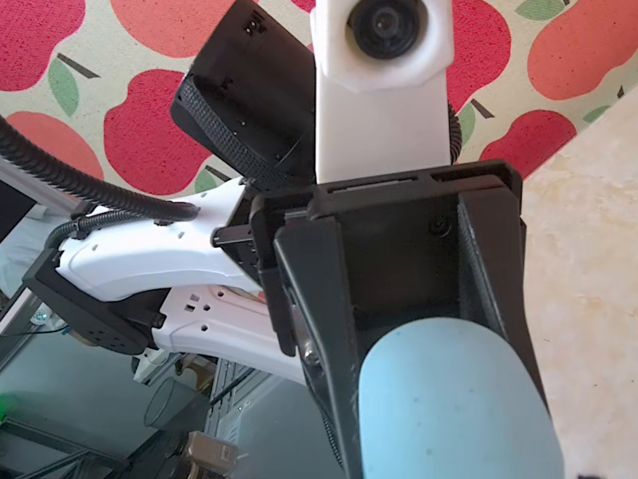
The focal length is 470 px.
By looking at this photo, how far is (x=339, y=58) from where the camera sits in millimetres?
114

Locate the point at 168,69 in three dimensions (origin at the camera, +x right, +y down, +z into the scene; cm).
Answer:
(-18.1, -20.0, 65.0)

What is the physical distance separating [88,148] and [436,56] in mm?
699

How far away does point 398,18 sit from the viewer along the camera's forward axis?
0.108 m

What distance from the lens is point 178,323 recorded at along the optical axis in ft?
1.442

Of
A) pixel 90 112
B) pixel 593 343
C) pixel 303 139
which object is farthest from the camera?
pixel 90 112

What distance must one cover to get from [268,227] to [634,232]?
0.467 metres

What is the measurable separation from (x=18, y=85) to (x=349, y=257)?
665 millimetres

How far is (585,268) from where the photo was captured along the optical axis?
0.491m

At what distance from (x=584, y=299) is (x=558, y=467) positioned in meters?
0.472

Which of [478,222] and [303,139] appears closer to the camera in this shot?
[478,222]

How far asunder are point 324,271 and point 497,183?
63 mm

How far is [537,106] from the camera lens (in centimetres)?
65.6

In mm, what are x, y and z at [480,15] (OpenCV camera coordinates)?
(215, -276, 592)

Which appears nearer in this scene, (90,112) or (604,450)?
(604,450)

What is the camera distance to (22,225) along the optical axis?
0.829m

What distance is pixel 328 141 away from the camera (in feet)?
0.495

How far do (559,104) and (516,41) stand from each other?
0.391 ft

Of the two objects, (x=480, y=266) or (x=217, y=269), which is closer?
(x=480, y=266)

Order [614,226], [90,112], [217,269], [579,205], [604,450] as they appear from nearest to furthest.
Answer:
[217,269] → [604,450] → [614,226] → [579,205] → [90,112]

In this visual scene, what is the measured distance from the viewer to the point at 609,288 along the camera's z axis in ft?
1.495

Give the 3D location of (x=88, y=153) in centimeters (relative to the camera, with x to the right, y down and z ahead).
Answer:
(-30.4, -11.0, 72.9)

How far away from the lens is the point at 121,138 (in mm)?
712
